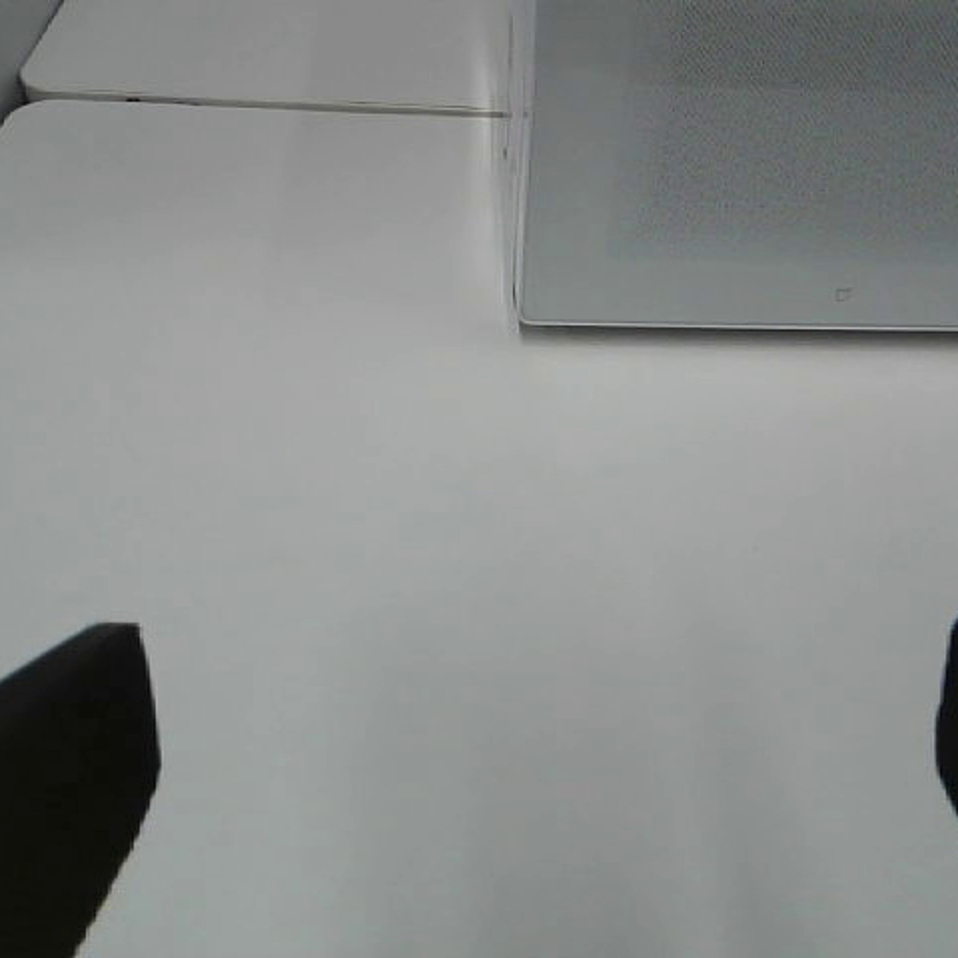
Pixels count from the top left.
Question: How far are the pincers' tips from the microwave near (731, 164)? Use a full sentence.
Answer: The distance separating the microwave near (731, 164) from the fingertips is 37.6cm.

